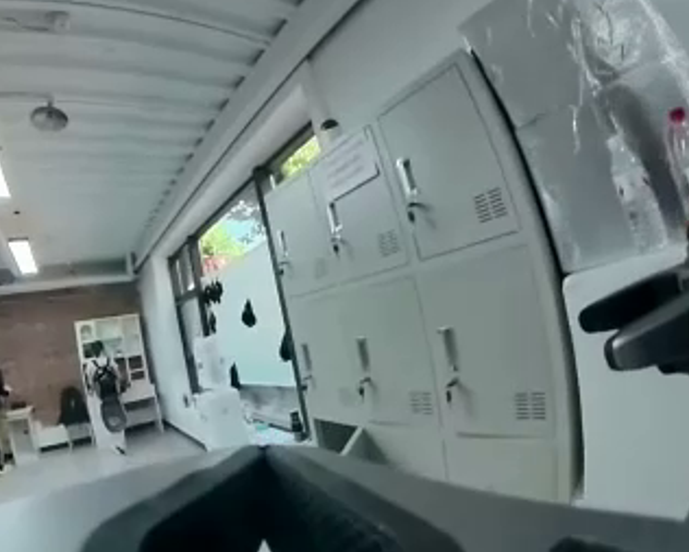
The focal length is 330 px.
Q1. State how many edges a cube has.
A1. A cube has 12 edges.

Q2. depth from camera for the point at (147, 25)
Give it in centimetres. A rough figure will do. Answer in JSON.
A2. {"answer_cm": 123}

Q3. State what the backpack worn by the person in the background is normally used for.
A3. It is used for carrying belongings on the back.

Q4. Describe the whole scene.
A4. The view is tilted and shows a bright room with a bank of pale metal lockers beside a window and a white ribbed ceiling. In the background, a person wearing a backpack stands near a white shelving unit by a brick wall. Dark gripper parts appear along the bottom and right of the view.

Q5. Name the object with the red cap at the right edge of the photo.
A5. A clear plastic bottle

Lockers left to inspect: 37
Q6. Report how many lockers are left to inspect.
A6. 37 lockers

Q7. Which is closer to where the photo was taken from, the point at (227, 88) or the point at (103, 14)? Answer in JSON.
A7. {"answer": "point at (103, 14)"}

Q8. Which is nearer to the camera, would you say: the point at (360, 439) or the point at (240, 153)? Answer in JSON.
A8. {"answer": "point at (360, 439)"}

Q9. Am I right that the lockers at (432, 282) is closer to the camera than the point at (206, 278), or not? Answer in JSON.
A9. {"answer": true}

